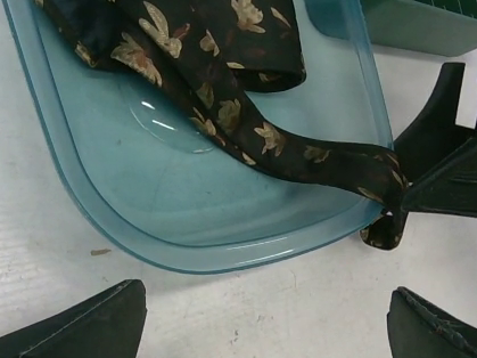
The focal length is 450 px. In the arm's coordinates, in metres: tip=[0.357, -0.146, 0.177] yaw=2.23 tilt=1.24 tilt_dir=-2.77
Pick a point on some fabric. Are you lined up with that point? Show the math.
Fabric: pixel (210, 40)
Where the gripper would land if lowered vertically: (108, 320)
Error right in the picture ≈ 0.026 m
Error up in the picture ≈ 0.176 m
Picture right, in the arm's axes = (cos(yaw), sin(yaw)) = (cos(2.23), sin(2.23)) = (-0.612, 0.790)
Picture up, in the arm's axes = (-sin(yaw), cos(yaw)) = (-0.790, -0.612)
Move = error right × picture right + error up × picture up = 0.026 × (-0.612, 0.790) + 0.176 × (-0.790, -0.612) = (-0.155, -0.087) m
Target = tip + move = (0.357, -0.146) + (-0.155, -0.087) = (0.202, -0.233) m
Length of the move = √((-0.155)² + (-0.087)²) = 0.178 m
Lined up (within 0.02 m)? 0.178 ≥ 0.02, so no
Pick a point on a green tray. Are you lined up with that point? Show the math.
Green tray: pixel (420, 6)
Where the gripper would land if lowered vertically: (108, 320)
Error right in the picture ≈ 0.221 m
Error up in the picture ≈ 0.290 m
Picture right, in the arm's axes = (cos(yaw), sin(yaw)) = (cos(2.23), sin(2.23)) = (-0.612, 0.790)
Picture up, in the arm's axes = (-sin(yaw), cos(yaw)) = (-0.790, -0.612)
Move = error right × picture right + error up × picture up = 0.221 × (-0.612, 0.790) + 0.290 × (-0.790, -0.612) = (-0.364, -0.003) m
Target = tip + move = (0.357, -0.146) + (-0.364, -0.003) = (-0.007, -0.149) m
Length of the move = √((-0.364)² + (-0.003)²) = 0.364 m
Lined up (within 0.02 m)? 0.364 ≥ 0.02, so no
